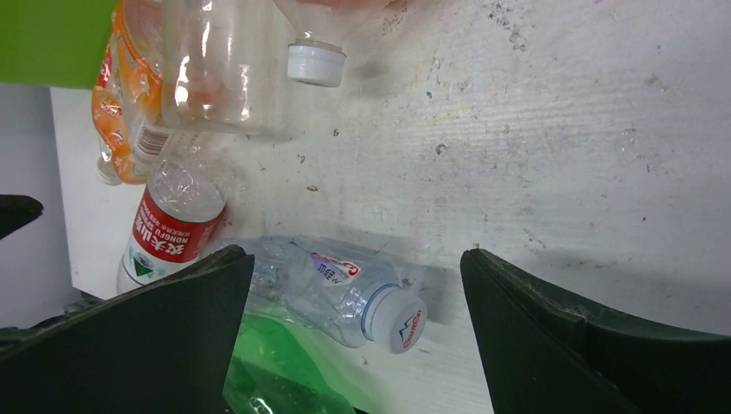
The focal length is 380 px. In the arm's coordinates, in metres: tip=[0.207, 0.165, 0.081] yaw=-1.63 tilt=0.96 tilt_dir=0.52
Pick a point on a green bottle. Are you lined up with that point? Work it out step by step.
Green bottle: at (275, 384)
Going straight down, the gripper lands at: (442, 225)
Gap right in the picture ≈ -0.115 m
Gap up in the picture ≈ -0.126 m
Picture right, in the arm's axes = (cos(yaw), sin(yaw)) = (cos(-1.63), sin(-1.63)) = (-0.059, -0.998)
Picture up, in the arm's axes = (-sin(yaw), cos(yaw)) = (0.998, -0.059)
Move = gap right × picture right + gap up × picture up = -0.115 × (-0.059, -0.998) + (-0.126) × (0.998, -0.059) = (-0.119, 0.122) m
Target = tip + move = (0.207, 0.165) + (-0.119, 0.122) = (0.088, 0.287) m
Length of the move = √((-0.119)² + 0.122²) = 0.170 m
Lined up (within 0.02 m)? 0.170 ≥ 0.02, so no
